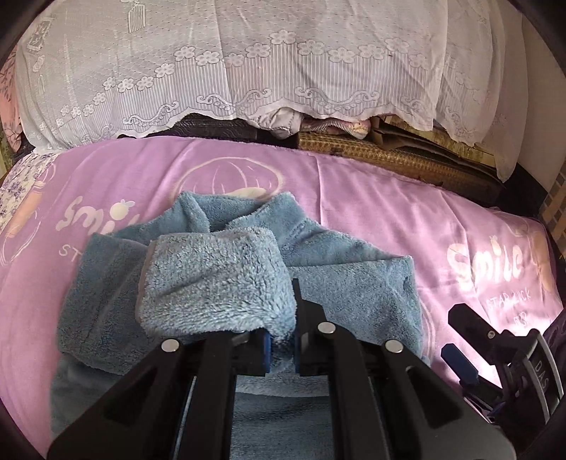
The picture puts the surface at [194, 170] at a depth of 31.7 centimeters.
The surface at [262, 142] is at a depth of 52.0 centimeters.
For the surface at [336, 277] versus the surface at [114, 138], the deeper object is the surface at [114, 138].
From the viewpoint of this photo, the surface at [243, 109] is 42.3 centimeters away.
The surface at [365, 111] lies at roughly 37.8 centimeters from the camera.
